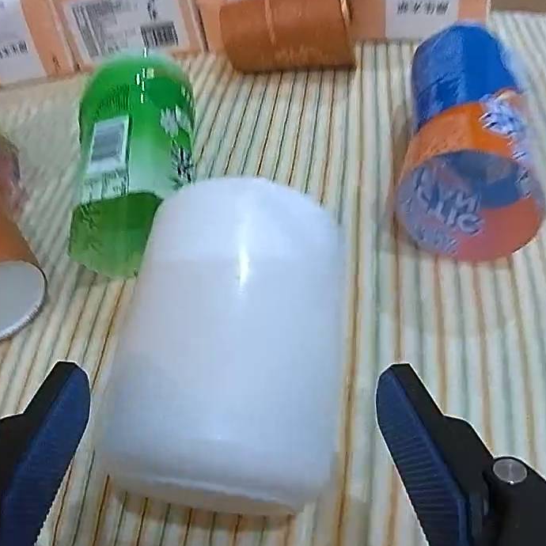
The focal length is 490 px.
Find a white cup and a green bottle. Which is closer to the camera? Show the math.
White cup: at (221, 404), depth: about 12.2 cm
Green bottle: at (138, 100), depth: about 23.2 cm
Comparison: 12.2 < 23.2
Closer: white cup
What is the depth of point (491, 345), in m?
0.179
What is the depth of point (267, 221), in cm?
15.8
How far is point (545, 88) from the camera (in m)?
0.275
